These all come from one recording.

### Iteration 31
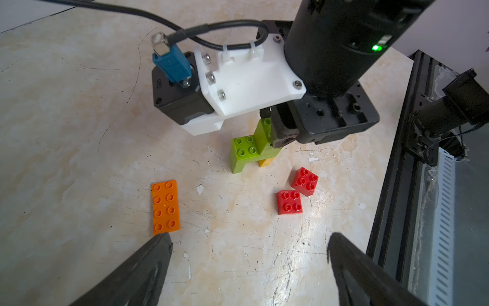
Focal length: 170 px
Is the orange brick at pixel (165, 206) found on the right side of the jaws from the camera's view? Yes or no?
No.

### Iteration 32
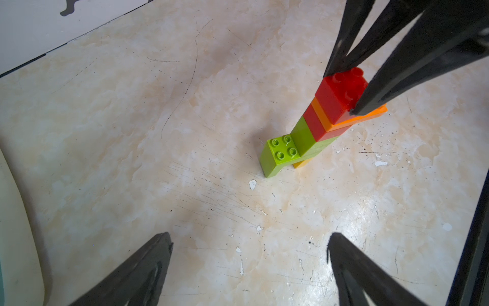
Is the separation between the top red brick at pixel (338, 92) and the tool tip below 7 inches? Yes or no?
Yes.
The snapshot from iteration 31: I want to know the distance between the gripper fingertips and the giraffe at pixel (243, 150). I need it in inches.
About 5.7 inches.
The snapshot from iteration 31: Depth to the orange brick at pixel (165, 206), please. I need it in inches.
About 9.1 inches.
